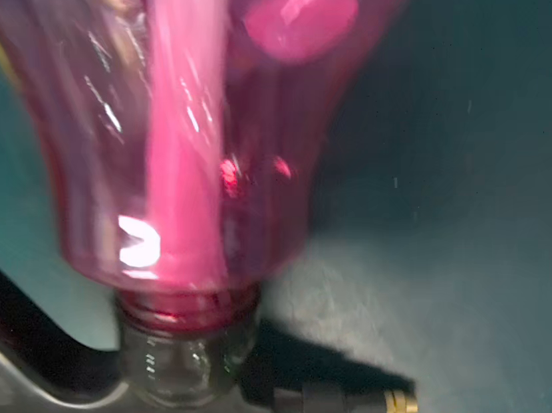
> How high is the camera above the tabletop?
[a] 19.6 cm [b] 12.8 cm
[a] 19.6 cm
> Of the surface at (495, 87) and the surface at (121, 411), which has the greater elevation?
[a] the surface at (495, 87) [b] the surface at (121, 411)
[b] the surface at (121, 411)
